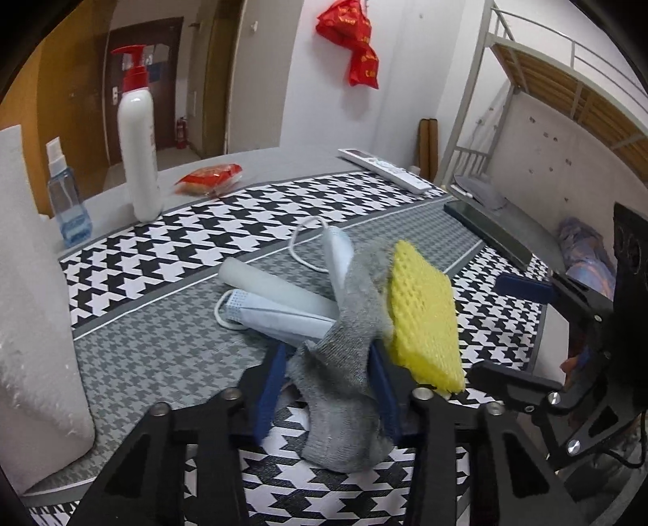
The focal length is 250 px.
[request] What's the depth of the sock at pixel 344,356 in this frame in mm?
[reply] Approx. 102mm.
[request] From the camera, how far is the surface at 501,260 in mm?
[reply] Approx. 285mm.
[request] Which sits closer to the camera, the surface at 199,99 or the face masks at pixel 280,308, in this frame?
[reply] The face masks at pixel 280,308.
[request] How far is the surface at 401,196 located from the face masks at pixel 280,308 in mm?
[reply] Approx. 300mm.
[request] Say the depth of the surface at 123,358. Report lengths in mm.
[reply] Approx. 117mm.
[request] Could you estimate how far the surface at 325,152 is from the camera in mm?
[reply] Approx. 459mm.
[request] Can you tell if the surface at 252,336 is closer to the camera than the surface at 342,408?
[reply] No.
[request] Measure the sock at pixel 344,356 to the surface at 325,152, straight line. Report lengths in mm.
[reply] Approx. 462mm.
